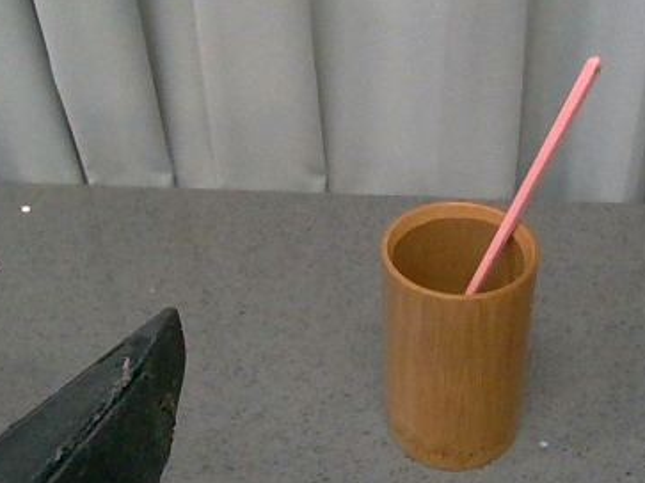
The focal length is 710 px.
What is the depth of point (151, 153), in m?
0.634
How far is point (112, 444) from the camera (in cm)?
7.9
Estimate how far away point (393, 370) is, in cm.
38.6
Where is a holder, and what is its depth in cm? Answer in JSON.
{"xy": [457, 338], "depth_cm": 34.4}
